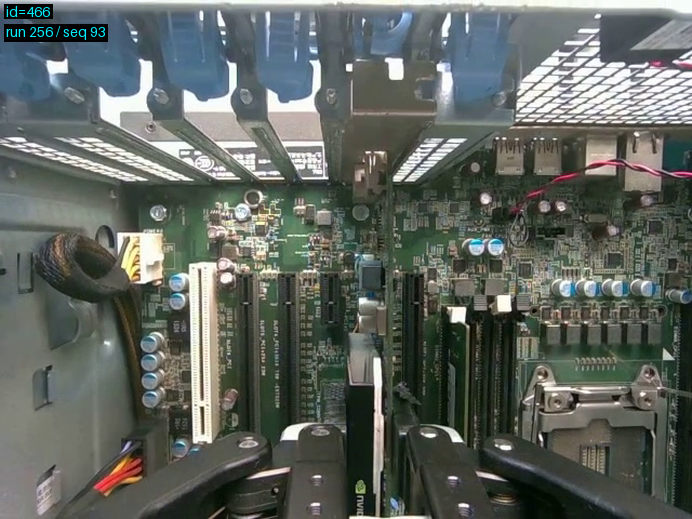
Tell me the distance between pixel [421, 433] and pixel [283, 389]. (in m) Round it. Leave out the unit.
0.12
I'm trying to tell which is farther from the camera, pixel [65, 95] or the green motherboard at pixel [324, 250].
green motherboard at pixel [324, 250]
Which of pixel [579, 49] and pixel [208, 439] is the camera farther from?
pixel [208, 439]
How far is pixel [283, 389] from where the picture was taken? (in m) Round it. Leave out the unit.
0.21
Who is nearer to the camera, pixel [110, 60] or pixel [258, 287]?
pixel [110, 60]
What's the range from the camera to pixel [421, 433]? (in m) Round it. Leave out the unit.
0.11
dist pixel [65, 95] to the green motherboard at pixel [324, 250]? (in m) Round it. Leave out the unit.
0.13
